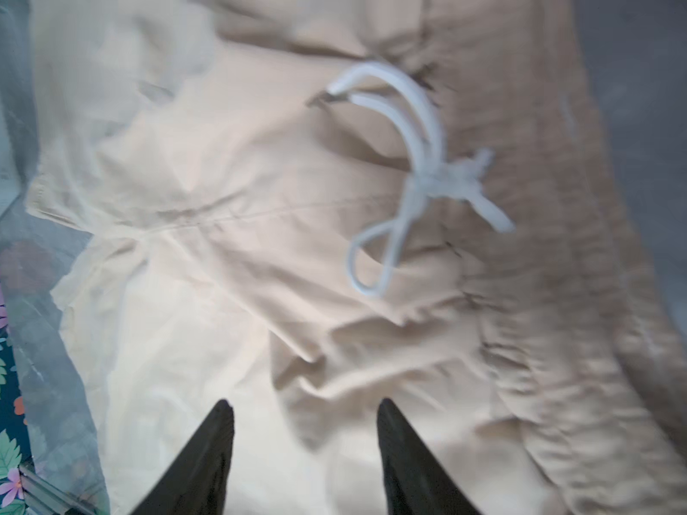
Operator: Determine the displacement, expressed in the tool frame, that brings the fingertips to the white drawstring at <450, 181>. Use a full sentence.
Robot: The TCP reaches the white drawstring at <450, 181> after a tool-frame translation of 0.075 m to the right, 0.051 m up and 0.080 m forward.
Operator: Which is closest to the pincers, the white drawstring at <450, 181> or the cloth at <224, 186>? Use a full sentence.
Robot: The fingertips lie closer to one of the white drawstring at <450, 181> and the cloth at <224, 186>: the white drawstring.
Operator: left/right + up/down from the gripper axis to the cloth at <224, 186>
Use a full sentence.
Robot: To center the cloth at <224, 186> on the tool axis, the gripper moves 0.055 m to the left and 0.030 m up.
